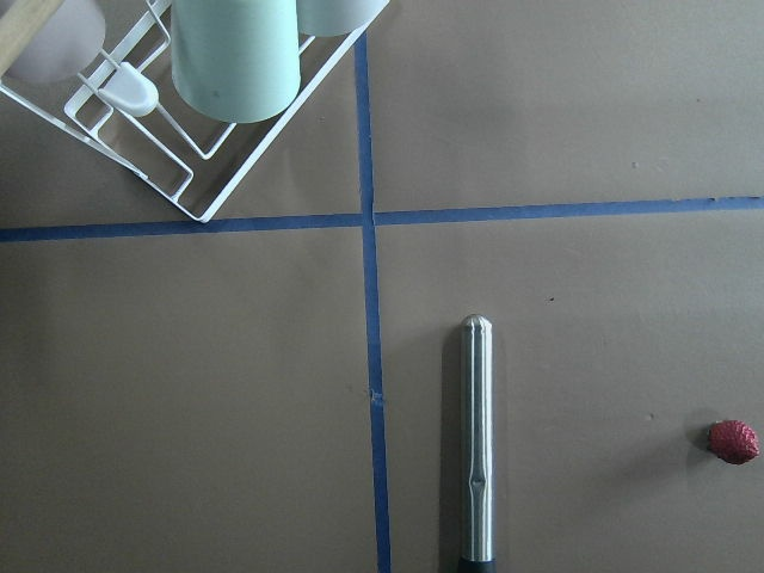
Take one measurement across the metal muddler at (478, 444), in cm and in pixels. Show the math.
True span ≈ 2.1 cm
Endpoints: (462, 444), (492, 444)
Apparent span = 492 − 462 = 30 px
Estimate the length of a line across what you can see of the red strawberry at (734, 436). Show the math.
True span ≈ 3.0 cm
Endpoints: (734, 420), (734, 463)
Apparent span = 463 − 420 = 43 px
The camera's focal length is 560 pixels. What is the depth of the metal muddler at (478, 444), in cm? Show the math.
Distance from the camera = focal length × true span ÷ apparent span = 560 × 2.1 ÷ 30 = 39.2 cm
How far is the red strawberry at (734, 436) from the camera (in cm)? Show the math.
Distance from the camera = focal length × true span ÷ apparent span = 560 × 3.0 ÷ 43 = 39.1 cm
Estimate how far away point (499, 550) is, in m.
0.41
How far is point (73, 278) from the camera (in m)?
0.41
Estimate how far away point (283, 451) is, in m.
0.41
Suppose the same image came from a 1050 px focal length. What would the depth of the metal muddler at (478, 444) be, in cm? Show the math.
Distance from the camera = focal length × true span ÷ apparent span = 1050 × 2.1 ÷ 30 = 73.5 cm
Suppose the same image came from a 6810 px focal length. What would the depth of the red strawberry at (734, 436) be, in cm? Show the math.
Distance from the camera = focal length × true span ÷ apparent span = 6810 × 3.0 ÷ 43 = 475.1 cm
